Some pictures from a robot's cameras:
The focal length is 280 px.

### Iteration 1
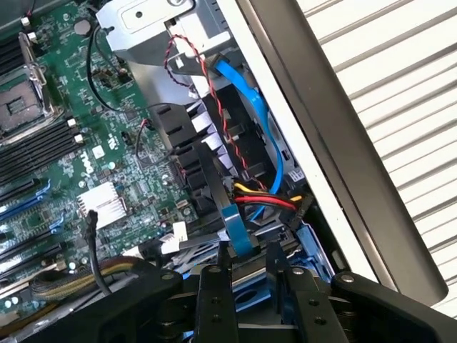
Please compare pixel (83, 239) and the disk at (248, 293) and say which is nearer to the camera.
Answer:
The disk at (248, 293) is nearer the lens.
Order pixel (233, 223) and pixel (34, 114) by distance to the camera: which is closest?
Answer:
It's pixel (233, 223).

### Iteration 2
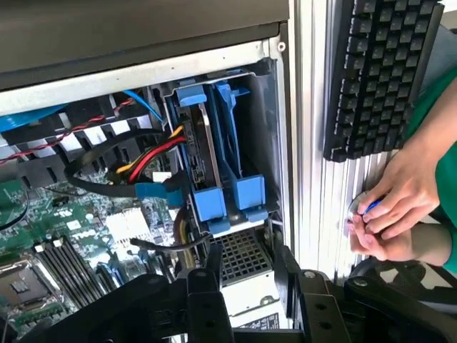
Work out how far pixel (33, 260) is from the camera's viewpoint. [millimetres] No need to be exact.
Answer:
That's 348 millimetres.
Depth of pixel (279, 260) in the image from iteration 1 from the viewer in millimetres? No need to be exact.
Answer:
That's 128 millimetres.

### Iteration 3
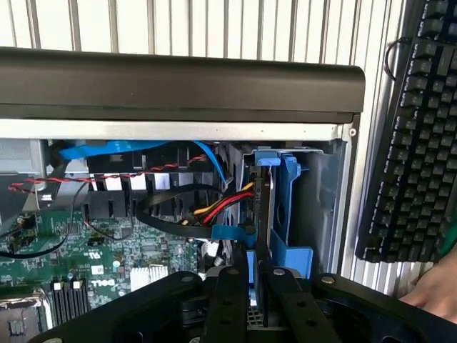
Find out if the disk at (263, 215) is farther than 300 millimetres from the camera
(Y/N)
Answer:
N
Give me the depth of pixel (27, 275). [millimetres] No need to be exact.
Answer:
Estimated at 324 millimetres.
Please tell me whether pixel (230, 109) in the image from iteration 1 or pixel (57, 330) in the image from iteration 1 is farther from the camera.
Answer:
Pixel (230, 109) in the image from iteration 1 is further away.
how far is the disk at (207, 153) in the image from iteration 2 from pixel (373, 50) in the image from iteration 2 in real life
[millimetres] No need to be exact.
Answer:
About 253 millimetres, straight-line.
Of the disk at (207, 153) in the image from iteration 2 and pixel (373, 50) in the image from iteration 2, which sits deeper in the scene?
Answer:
Pixel (373, 50) in the image from iteration 2 is farther.
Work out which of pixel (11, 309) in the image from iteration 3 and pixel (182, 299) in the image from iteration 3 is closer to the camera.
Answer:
It's pixel (182, 299) in the image from iteration 3.
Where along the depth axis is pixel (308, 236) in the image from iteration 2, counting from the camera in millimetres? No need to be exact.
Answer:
499 millimetres, roughly.
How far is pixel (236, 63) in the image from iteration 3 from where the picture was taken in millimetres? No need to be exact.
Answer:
169 millimetres.
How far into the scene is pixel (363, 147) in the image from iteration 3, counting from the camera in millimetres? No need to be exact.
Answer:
It's roughly 378 millimetres from the lens.
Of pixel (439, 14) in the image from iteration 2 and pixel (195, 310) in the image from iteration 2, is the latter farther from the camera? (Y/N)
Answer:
N
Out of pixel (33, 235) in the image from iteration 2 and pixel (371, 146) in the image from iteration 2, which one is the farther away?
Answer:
Pixel (371, 146) in the image from iteration 2 is the farther one.
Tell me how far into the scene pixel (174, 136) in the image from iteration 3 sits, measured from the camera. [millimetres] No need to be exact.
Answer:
168 millimetres, roughly.
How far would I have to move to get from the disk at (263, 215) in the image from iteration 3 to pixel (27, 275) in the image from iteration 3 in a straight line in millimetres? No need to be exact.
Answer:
About 299 millimetres.
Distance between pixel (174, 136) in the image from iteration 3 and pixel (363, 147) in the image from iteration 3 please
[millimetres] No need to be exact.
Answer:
Approximately 300 millimetres.
